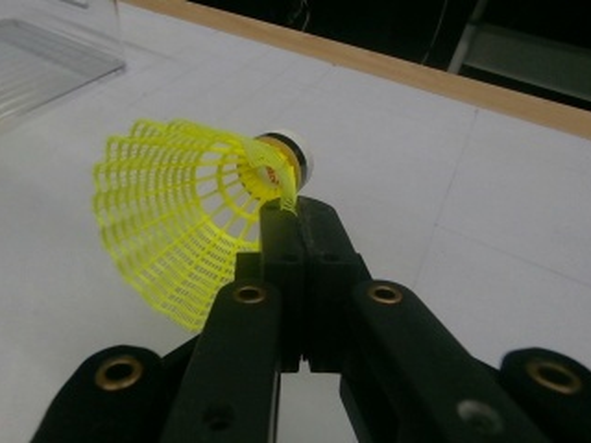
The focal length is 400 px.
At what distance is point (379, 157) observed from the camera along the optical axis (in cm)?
25.5

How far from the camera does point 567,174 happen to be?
26.7cm

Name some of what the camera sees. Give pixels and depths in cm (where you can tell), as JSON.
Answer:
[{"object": "tray", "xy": [10, 56], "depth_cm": 24.7}, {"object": "shuttlecock", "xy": [187, 216]}]

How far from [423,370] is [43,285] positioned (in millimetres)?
161

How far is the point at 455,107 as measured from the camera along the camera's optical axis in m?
0.313

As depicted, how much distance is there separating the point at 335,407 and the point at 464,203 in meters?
0.142

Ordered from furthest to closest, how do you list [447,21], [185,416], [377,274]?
[447,21], [377,274], [185,416]

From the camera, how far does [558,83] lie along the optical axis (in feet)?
4.442

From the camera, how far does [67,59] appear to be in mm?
265

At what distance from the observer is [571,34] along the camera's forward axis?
1277mm

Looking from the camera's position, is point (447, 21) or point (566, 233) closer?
point (566, 233)

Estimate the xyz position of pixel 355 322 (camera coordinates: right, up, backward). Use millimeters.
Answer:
(11, -18, -73)

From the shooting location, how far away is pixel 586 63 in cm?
129.3

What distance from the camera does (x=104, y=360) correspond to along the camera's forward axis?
0.058 metres

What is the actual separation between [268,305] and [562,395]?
44mm

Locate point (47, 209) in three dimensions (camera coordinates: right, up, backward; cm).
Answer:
(-12.3, 0.6, -18.8)

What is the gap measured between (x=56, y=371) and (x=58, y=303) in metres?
0.030

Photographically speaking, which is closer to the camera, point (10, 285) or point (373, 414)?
point (373, 414)
